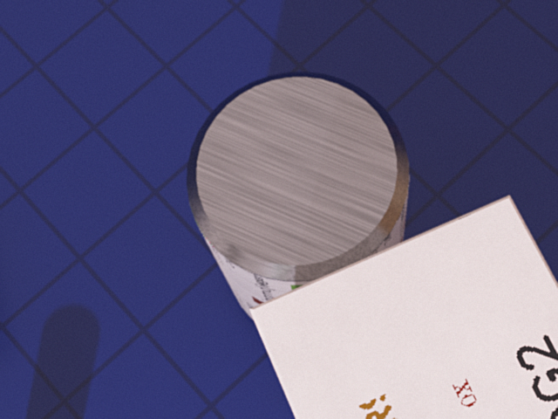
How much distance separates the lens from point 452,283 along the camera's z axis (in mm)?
243

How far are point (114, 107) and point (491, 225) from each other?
25.7cm

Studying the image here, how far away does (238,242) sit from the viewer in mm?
321

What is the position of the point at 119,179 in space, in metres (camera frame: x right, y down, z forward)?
(-0.072, -0.014, 0.452)

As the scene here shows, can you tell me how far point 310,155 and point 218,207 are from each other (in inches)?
1.37

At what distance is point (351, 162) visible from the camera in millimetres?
327

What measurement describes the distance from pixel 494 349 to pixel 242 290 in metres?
0.14

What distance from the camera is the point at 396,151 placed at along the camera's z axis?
32.7 centimetres

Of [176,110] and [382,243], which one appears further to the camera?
[176,110]

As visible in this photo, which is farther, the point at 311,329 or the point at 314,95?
the point at 314,95

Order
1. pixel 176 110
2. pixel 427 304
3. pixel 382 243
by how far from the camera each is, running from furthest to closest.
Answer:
1. pixel 176 110
2. pixel 382 243
3. pixel 427 304

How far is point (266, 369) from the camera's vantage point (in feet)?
1.37

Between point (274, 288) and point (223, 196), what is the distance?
35 mm

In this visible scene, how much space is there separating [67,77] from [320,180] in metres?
0.19

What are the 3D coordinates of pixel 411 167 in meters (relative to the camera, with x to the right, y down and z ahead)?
(0.059, -0.019, 0.441)

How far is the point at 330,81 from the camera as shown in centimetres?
33.7

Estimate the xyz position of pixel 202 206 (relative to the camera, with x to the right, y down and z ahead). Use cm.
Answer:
(-2.5, -0.1, 32.7)

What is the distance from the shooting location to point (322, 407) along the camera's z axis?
0.775ft

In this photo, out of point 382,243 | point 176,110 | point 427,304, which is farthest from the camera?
point 176,110

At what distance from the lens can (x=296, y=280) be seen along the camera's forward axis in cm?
32.0

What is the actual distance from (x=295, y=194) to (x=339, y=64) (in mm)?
151

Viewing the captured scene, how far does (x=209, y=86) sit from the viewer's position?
18.21 inches
